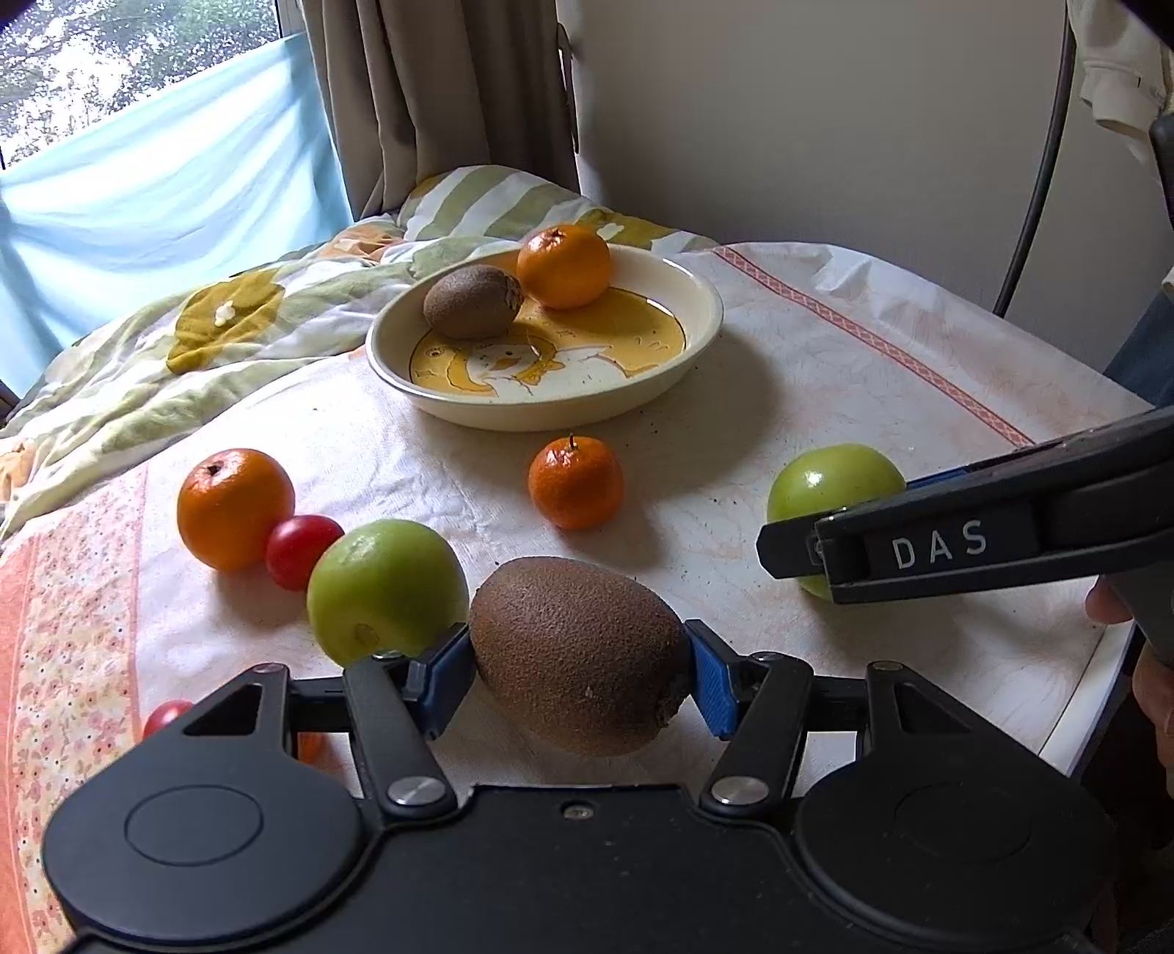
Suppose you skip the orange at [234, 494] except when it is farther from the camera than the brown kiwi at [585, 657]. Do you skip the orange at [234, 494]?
no
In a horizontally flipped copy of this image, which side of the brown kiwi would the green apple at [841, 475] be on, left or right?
left
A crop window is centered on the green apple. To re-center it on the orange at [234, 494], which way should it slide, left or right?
left
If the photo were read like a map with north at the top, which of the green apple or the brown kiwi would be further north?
the green apple
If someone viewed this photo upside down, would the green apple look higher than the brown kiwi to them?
no
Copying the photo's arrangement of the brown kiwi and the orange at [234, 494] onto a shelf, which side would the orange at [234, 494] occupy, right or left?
left
